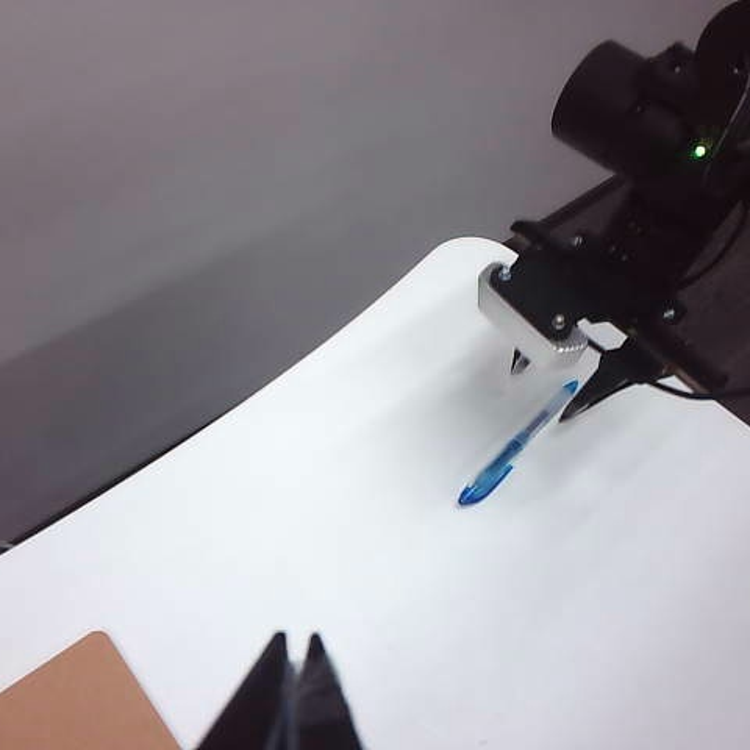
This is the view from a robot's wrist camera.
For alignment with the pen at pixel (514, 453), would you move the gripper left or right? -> right
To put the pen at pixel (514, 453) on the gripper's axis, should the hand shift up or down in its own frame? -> down
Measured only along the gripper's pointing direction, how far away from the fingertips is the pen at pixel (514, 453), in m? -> 0.353
